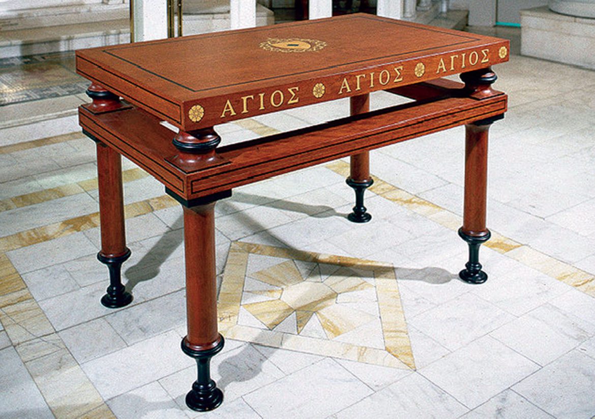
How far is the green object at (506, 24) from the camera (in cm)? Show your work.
Edges: (495, 23), (520, 25)
Actual span ≈ 30.7 cm
Span in the image = √((520 − 495)² + (25 − 23)²) = 25 px
Focal length ≈ 760 px
Depth = focal length × actual span / span in the image = 760 × 30.7 / 25 = 933.3 cm
